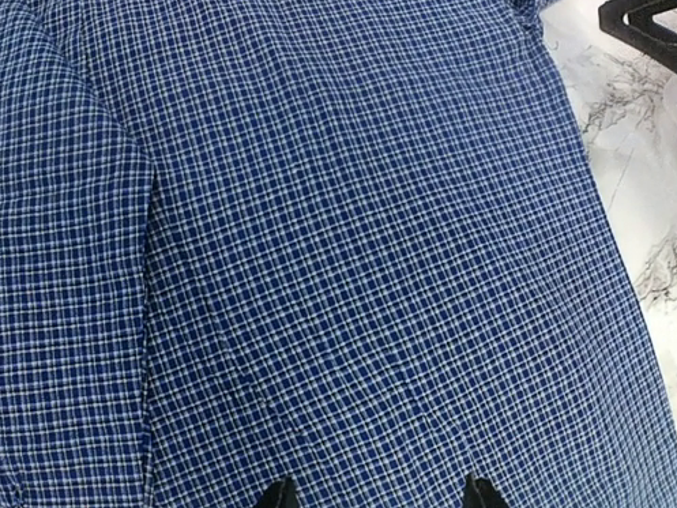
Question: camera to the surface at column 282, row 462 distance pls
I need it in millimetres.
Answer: Roughly 195 mm from the viewpoint.

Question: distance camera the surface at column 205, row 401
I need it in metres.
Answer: 0.194 m from the camera.

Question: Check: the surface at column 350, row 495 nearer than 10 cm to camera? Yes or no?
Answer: No

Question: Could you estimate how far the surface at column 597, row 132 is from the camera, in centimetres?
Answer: It's about 27.0 cm away.

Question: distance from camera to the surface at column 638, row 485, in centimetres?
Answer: The surface at column 638, row 485 sits about 22.0 cm away.

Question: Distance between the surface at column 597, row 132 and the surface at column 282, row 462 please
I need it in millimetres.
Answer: 279 mm or so.

